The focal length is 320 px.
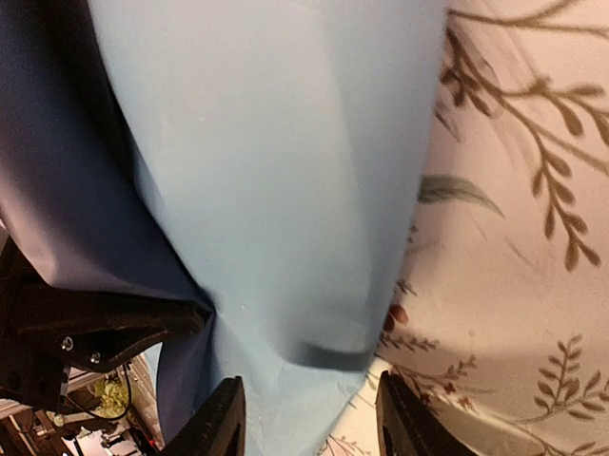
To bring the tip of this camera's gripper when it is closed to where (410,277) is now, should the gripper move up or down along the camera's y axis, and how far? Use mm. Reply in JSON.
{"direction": "up", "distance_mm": 39}

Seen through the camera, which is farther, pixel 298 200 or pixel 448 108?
pixel 298 200

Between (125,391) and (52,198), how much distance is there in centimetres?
92.2

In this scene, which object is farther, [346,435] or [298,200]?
[346,435]

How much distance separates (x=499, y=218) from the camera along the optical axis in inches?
2.44

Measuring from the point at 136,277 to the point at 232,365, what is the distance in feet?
0.217

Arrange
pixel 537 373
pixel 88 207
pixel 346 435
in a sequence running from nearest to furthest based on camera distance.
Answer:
pixel 537 373 → pixel 88 207 → pixel 346 435

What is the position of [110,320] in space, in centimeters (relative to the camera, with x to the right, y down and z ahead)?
(-7.3, 3.5, 10.3)

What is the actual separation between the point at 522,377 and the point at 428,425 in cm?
2.7

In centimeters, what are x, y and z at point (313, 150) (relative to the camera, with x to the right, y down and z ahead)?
(0.2, -1.9, 7.9)

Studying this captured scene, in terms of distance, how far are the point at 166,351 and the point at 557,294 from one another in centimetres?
14.8

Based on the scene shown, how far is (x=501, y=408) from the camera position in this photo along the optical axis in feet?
0.223

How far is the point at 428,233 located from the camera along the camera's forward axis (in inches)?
2.95

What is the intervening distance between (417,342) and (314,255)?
0.128 ft

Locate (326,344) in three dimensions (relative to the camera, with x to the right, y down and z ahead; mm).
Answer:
(7, 40, 105)

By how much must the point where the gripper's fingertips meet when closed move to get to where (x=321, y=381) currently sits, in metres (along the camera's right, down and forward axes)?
(0.004, 0.007, 0.020)

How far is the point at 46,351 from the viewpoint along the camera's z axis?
0.100 metres

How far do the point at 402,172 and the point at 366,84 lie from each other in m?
0.022

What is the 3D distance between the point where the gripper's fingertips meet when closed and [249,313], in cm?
4.0

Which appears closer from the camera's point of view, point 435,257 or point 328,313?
point 435,257

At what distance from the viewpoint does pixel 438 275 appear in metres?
0.075

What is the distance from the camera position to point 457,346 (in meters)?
0.075

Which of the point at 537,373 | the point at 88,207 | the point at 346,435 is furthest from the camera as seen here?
the point at 346,435

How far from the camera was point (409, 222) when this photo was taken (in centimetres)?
7.8

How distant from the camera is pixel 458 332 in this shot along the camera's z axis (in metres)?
0.074

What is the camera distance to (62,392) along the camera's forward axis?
0.115 metres

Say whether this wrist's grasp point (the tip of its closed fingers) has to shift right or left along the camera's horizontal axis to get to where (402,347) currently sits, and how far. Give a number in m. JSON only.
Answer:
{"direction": "right", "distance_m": 0.027}
